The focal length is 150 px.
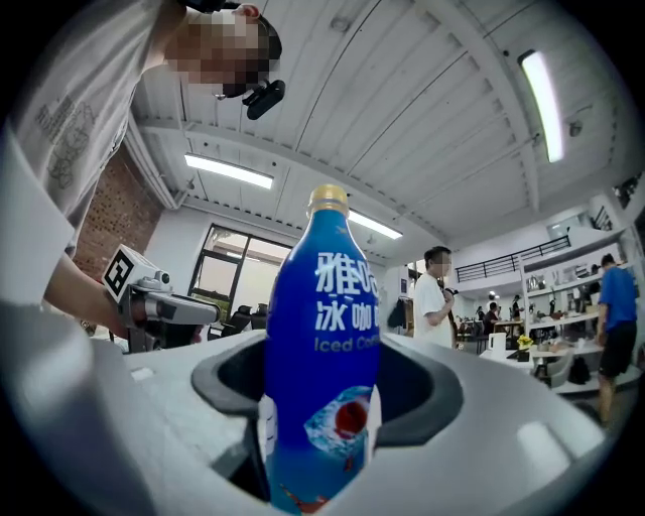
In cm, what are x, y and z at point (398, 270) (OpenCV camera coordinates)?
(254.1, 46.3, 486.7)

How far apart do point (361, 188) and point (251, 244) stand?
2.712 metres

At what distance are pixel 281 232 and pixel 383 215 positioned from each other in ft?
7.162

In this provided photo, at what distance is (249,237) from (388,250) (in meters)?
3.615

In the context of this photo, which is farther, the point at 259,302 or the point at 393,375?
the point at 259,302

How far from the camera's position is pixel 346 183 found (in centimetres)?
184.6

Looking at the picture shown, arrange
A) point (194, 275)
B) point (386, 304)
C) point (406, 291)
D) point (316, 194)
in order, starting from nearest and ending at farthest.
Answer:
1. point (316, 194)
2. point (194, 275)
3. point (386, 304)
4. point (406, 291)

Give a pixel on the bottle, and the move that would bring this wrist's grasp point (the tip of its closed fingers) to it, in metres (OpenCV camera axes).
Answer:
[320,362], offset (0.006, -0.003, -0.043)

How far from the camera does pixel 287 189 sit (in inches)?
92.23

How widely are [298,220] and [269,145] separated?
69.84 inches

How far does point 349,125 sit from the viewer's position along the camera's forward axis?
1.274m

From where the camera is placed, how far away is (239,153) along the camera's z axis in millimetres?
1679

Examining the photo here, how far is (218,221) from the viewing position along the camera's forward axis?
2.959 m

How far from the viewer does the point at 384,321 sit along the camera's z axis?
11.704 feet

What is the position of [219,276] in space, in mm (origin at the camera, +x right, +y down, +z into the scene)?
(-2285, 428, 2919)

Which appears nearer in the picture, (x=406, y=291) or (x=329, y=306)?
(x=329, y=306)

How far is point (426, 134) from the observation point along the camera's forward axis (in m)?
1.158

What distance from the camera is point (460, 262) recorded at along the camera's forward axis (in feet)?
21.289
